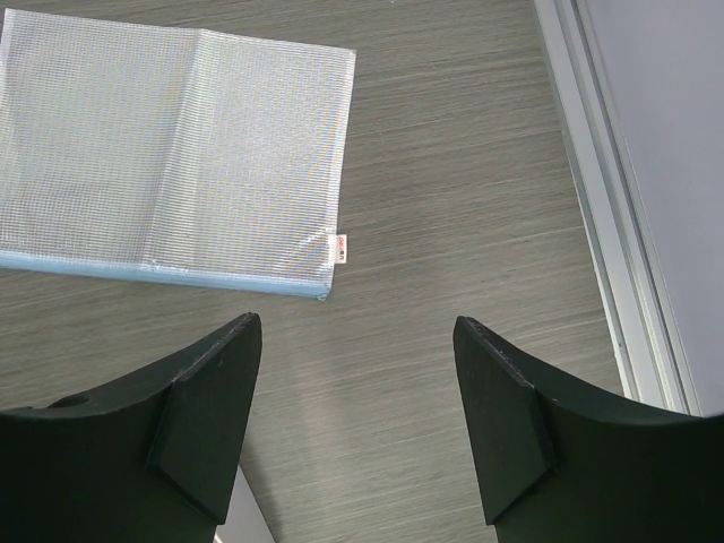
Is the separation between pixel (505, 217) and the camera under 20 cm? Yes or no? no
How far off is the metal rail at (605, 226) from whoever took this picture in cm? 42.8
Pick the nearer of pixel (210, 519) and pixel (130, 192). pixel (210, 519)
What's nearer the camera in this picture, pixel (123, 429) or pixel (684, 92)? pixel (123, 429)
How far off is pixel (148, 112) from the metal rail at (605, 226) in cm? 44.6
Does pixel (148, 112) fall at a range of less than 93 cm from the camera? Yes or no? yes
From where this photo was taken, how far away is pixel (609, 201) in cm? 43.7
